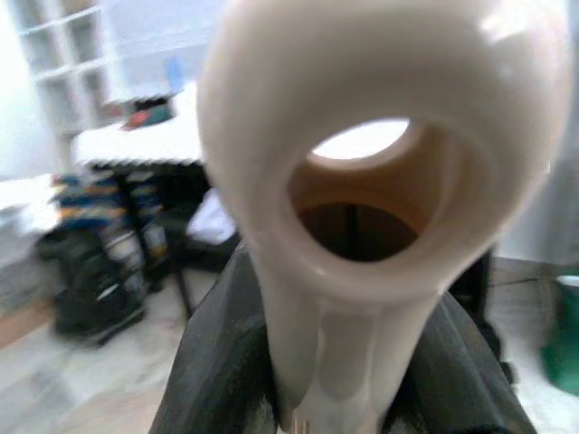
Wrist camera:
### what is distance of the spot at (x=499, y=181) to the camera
Somewhere near 2.1 inches.

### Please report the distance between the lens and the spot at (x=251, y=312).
Its depth is about 2.4 inches.

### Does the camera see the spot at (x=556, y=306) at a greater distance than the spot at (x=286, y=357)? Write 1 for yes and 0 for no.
1

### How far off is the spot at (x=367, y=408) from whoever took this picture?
2.4 inches.

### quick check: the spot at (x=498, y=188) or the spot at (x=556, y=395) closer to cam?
Closer: the spot at (x=498, y=188)

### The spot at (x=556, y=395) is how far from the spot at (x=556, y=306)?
8.5 inches or so.

